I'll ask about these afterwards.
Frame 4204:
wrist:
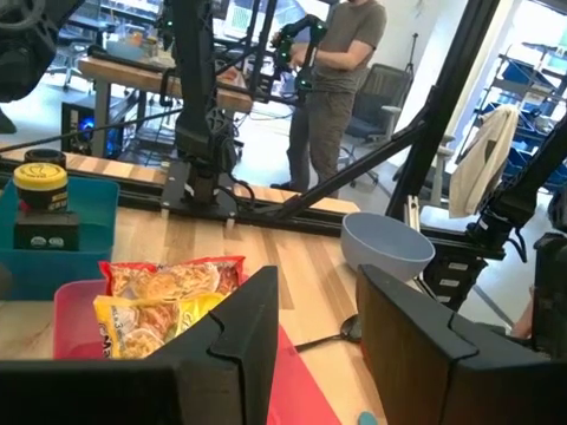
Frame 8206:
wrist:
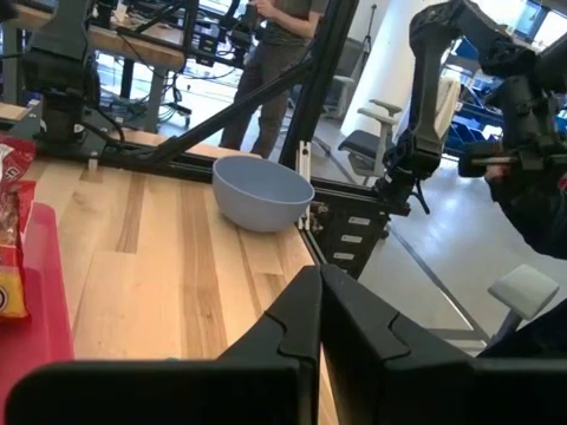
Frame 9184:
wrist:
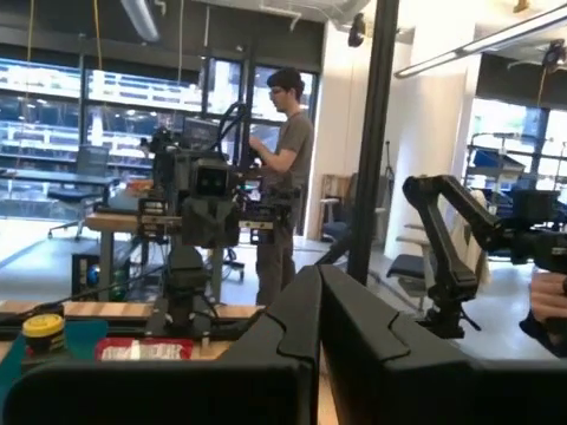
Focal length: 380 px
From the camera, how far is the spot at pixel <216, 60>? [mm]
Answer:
Maybe 4491mm.
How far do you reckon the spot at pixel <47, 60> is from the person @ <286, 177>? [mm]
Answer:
Looks like 3567mm.
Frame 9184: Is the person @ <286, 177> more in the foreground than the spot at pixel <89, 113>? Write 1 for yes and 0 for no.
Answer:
1
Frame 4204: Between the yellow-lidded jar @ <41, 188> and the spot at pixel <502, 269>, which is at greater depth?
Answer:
It would be the spot at pixel <502, 269>.
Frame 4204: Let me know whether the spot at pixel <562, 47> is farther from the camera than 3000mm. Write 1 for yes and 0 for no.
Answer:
1
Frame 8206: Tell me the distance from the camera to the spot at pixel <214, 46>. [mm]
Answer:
That's 2132mm.
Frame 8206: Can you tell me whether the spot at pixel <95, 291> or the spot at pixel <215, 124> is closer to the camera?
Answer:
The spot at pixel <95, 291> is closest.
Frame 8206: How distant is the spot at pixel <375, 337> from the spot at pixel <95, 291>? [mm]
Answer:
367mm
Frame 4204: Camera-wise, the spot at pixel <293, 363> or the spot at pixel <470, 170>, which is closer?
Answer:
Looks like the spot at pixel <293, 363>.
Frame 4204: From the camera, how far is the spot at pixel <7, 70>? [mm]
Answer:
The camera is 275mm from the spot at pixel <7, 70>.
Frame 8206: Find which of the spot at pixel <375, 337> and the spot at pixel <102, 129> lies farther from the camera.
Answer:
The spot at pixel <102, 129>, I'd say.
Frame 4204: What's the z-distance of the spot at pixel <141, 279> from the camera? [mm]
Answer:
Looks like 339mm.
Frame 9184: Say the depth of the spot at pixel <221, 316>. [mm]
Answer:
850mm, roughly.
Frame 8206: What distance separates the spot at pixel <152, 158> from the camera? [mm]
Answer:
Depth: 615mm.
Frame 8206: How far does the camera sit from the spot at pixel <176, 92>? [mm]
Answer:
I'd estimate 3221mm.
